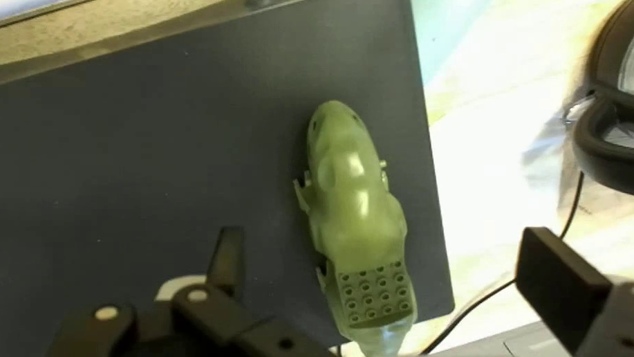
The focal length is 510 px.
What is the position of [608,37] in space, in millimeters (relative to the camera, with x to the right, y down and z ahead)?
(252, -123, 457)

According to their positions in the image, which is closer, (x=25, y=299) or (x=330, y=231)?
(x=330, y=231)

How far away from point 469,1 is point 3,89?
12.11 inches

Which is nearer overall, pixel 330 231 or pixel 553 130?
pixel 330 231

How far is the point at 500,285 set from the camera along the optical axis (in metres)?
0.58

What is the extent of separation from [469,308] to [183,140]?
0.46m

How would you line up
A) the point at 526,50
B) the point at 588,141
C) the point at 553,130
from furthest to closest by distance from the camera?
the point at 553,130
the point at 526,50
the point at 588,141

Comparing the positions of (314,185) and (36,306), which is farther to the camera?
(36,306)

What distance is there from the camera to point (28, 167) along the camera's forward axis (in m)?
0.23

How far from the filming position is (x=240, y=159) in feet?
0.83

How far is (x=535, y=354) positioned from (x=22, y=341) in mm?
532

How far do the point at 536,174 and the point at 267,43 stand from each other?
0.39 meters

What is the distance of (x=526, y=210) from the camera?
545 millimetres

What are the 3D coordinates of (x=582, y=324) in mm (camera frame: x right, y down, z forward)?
(67, 37, 131)

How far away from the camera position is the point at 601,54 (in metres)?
0.46

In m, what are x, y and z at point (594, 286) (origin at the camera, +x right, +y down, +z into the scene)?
(0.068, 0.027, 0.129)

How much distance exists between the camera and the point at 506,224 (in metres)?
0.55

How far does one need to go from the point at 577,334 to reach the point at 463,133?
378mm

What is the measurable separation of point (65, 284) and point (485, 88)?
1.264ft

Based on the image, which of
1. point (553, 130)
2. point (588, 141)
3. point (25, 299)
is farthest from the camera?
point (553, 130)

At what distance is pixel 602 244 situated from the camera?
583 millimetres

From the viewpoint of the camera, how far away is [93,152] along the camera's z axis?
23.7 cm

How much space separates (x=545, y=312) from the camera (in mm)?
147
